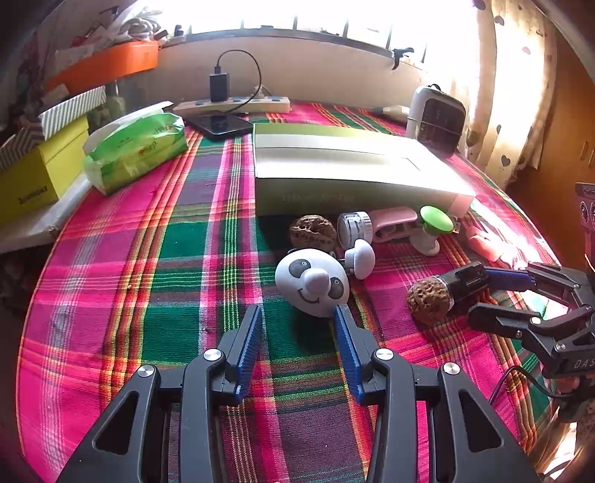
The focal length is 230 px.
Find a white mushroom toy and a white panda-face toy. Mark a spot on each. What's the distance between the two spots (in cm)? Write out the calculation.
White mushroom toy: pixel (362, 256), depth ~ 13.8 cm
White panda-face toy: pixel (312, 282), depth ~ 12.1 cm
Gap in the image plane ~ 3.5 cm
Depth gap = 13.8 - 12.1 = 1.7 cm
Total distance = sqrt(gap in the image plane**2 + depth gap**2) = sqrt(3.5**2 + 1.7**2) = 3.9 cm
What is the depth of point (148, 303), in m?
0.124
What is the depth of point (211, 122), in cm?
33.1
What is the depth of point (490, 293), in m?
0.153
